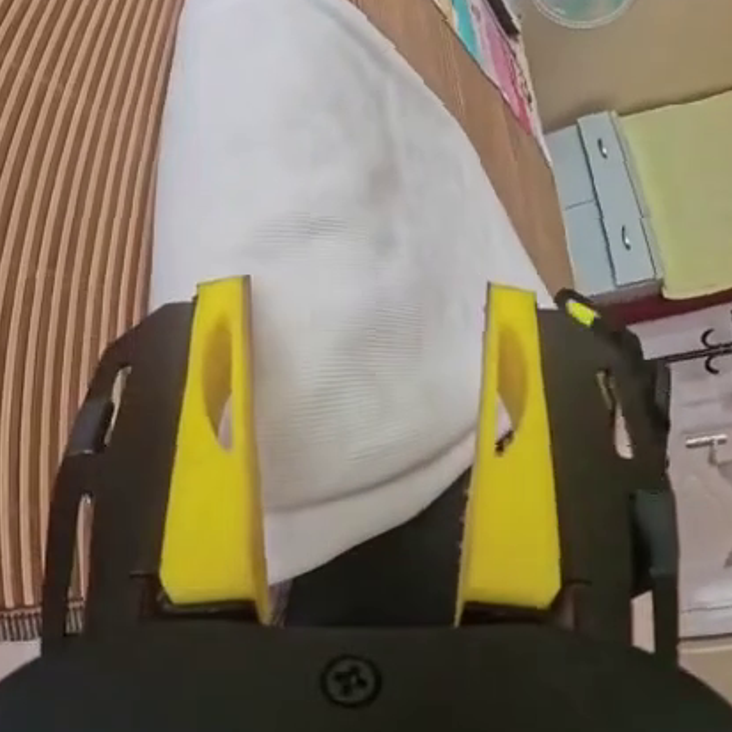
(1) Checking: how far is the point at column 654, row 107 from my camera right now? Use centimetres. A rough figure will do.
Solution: Roughly 211 centimetres.
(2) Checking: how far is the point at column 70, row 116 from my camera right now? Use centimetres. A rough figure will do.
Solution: Roughly 20 centimetres.
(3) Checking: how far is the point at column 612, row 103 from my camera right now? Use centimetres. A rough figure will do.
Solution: Roughly 212 centimetres.
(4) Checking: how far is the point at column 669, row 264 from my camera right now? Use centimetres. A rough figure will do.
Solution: Roughly 204 centimetres.
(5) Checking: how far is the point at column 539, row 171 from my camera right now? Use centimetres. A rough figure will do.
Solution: Roughly 117 centimetres.
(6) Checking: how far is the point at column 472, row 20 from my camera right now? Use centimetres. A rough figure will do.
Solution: Roughly 96 centimetres.
